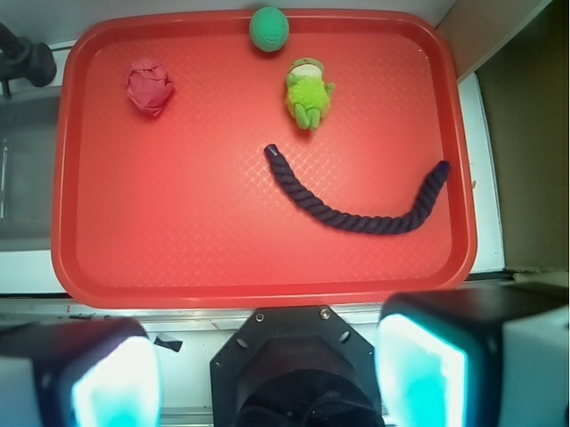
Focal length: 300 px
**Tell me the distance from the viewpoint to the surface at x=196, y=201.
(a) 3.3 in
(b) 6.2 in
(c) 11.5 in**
(c) 11.5 in

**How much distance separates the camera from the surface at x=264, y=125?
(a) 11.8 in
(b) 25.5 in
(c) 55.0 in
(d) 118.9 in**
(a) 11.8 in

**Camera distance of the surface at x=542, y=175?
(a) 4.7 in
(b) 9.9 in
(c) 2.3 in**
(b) 9.9 in

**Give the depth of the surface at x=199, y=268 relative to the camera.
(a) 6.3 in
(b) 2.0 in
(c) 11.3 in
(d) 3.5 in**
(c) 11.3 in

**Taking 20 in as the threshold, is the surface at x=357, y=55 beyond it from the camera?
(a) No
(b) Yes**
(a) No

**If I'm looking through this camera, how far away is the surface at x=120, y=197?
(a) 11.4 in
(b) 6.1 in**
(a) 11.4 in

